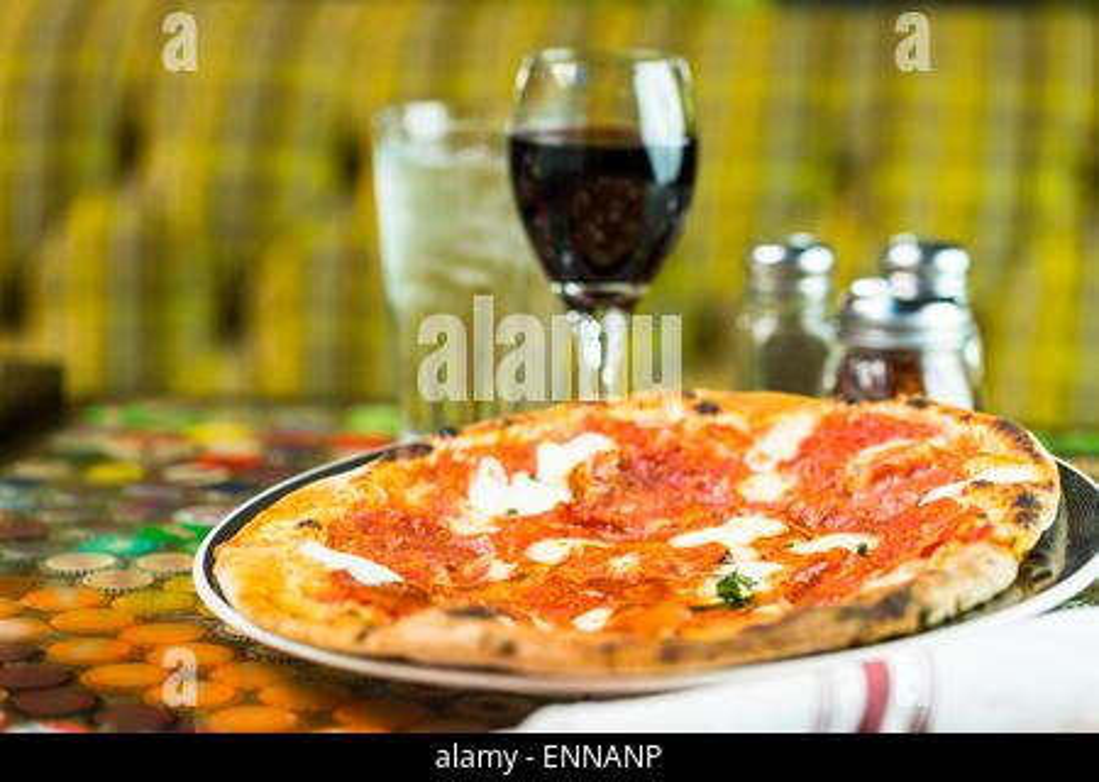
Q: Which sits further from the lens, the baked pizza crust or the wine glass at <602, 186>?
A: the wine glass
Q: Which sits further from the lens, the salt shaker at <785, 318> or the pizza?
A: the salt shaker
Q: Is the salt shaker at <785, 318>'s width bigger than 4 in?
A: no
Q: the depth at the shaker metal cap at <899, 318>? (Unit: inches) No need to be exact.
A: 39 in
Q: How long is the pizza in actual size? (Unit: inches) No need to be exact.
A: 13 in
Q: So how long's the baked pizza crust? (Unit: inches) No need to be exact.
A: 11 in
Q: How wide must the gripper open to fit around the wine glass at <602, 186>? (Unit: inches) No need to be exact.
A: 3 in
